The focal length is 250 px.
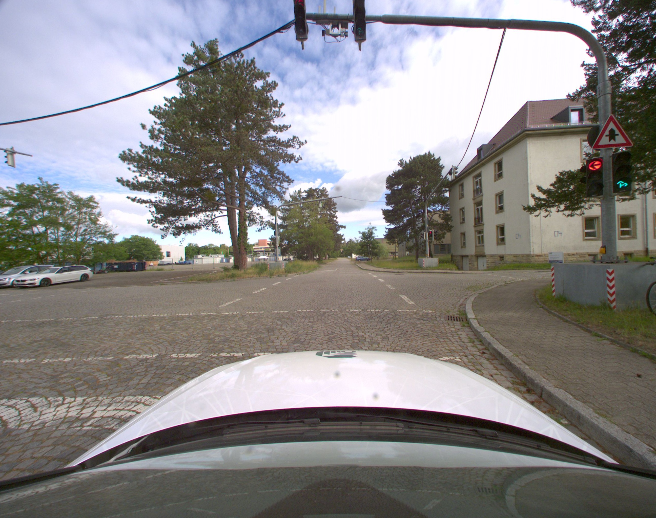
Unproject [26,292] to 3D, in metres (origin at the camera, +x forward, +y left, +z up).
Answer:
(15.02, 18.72, -2.11)

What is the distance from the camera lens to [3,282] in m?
18.1

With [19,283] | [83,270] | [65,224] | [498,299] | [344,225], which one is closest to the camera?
[498,299]

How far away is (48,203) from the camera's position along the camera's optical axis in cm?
2608

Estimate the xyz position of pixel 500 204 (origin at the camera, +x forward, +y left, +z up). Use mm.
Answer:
(26638, -18281, 5664)

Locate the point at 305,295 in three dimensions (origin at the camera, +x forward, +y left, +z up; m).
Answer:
(9.30, 1.01, -1.42)

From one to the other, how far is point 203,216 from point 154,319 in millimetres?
24812

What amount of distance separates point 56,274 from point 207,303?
65.4ft

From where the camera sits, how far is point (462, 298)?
827cm

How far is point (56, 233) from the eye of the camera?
28.3 metres

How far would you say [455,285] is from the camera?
11.1 meters

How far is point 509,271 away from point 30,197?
148 feet

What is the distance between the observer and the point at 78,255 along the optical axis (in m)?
27.5

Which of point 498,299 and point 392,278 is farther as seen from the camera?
point 392,278

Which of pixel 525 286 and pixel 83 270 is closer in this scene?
pixel 525 286

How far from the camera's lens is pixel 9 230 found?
22.9 metres

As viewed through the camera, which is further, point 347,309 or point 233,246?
point 233,246

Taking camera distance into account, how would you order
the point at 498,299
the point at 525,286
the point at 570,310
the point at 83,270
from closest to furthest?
the point at 570,310 → the point at 498,299 → the point at 525,286 → the point at 83,270

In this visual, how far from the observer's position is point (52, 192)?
26.4 meters

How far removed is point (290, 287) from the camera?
12.0 m

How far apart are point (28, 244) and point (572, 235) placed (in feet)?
165

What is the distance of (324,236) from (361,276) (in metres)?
39.6

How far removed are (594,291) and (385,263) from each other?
2287cm
